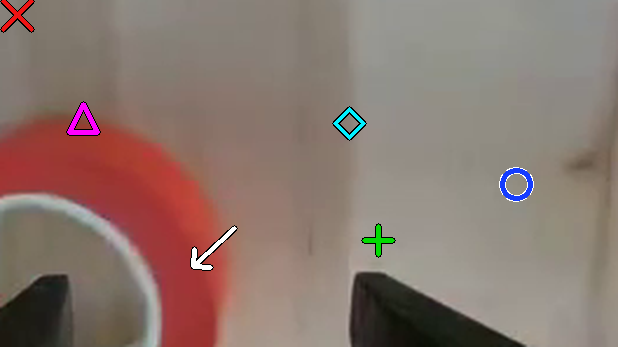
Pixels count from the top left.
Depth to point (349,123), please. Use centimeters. 14.2 centimeters
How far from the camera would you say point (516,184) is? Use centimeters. 14.6 centimeters
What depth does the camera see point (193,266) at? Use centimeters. 12.5 centimeters
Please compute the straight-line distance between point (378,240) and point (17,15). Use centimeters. 8.0 centimeters
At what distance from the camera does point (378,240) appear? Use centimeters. 14.7 centimeters
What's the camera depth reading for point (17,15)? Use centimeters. 13.6 centimeters
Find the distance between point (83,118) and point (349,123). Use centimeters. 5.0 centimeters
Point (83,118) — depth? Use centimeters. 14.1 centimeters
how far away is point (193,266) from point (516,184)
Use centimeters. 6.0 centimeters
